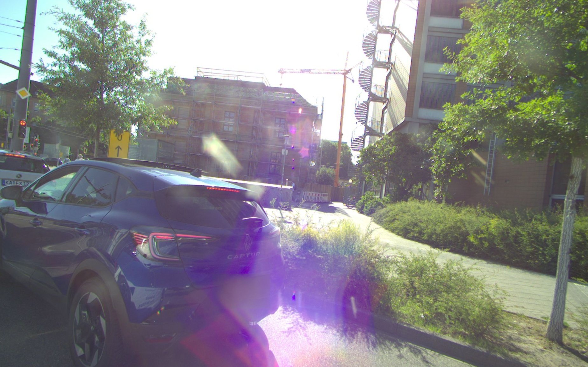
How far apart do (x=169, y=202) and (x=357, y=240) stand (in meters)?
3.28

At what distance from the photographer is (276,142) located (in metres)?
38.4

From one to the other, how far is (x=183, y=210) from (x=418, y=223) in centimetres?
1110

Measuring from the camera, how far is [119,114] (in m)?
8.97

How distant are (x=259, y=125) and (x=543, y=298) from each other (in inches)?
1312

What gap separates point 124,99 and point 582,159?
11.1 meters

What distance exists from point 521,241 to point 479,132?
5.87 m

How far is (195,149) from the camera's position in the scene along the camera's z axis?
129 ft

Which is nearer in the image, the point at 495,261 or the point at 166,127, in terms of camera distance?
the point at 495,261

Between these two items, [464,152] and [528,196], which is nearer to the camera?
[464,152]

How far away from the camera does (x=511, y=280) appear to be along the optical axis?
22.1 ft

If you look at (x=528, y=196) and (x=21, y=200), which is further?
(x=528, y=196)

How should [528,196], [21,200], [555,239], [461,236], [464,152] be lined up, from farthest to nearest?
[528,196] > [464,152] > [461,236] > [555,239] > [21,200]

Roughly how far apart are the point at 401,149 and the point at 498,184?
6.17m

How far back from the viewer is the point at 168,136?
130 ft

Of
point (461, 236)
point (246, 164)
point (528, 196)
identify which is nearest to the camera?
point (461, 236)

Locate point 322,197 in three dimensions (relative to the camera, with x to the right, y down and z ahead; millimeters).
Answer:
(3177, 1555, 34887)

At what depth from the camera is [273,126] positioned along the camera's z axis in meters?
38.5

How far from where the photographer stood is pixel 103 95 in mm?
9750

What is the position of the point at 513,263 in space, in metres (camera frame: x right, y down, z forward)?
(5.90, 2.07, 8.45)

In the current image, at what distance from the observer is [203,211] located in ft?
8.18

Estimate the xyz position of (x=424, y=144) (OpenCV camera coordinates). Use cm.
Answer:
(833, -243, 2031)

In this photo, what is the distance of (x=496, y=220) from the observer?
9548mm
